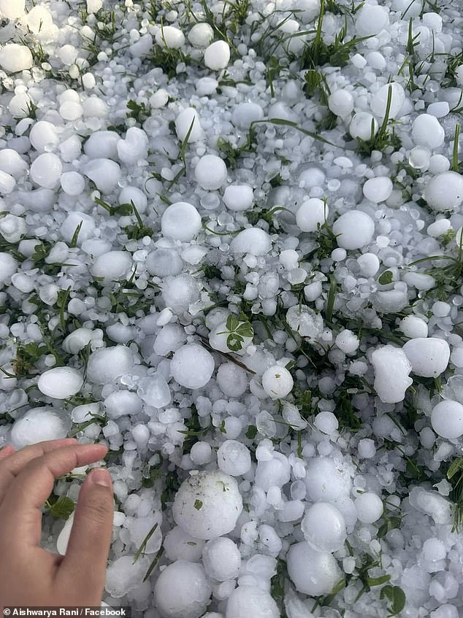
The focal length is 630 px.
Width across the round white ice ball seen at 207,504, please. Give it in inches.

about 1.5 inches

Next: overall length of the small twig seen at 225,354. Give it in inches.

about 1.7 inches

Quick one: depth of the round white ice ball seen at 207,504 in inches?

about 13.1 inches

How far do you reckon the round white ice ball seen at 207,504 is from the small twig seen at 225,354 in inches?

about 3.5 inches

